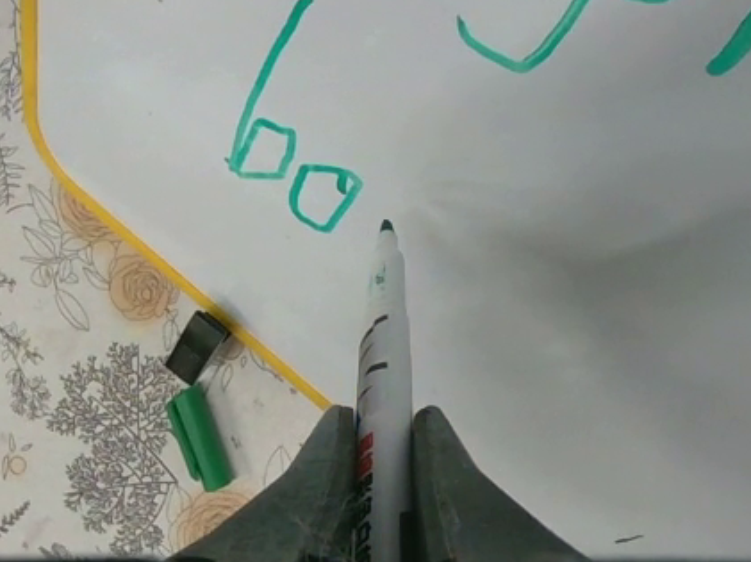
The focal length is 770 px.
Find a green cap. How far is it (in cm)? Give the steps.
Location: (195, 430)
Endpoints: (180, 393), (218, 488)
Size in pixels = √((218 − 180)² + (488 − 393)²) = 102 px
Physical size ≈ 3.9 cm
Distance from the camera = focal length × physical size ÷ size in pixels = 770 × 3.9 ÷ 102 = 29.4 cm
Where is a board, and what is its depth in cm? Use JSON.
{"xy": [725, 123], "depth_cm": 14.6}
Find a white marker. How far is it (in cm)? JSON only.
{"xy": [384, 382], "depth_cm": 14.0}
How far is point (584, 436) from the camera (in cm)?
21.5
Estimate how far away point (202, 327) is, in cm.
27.1
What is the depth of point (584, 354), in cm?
19.7
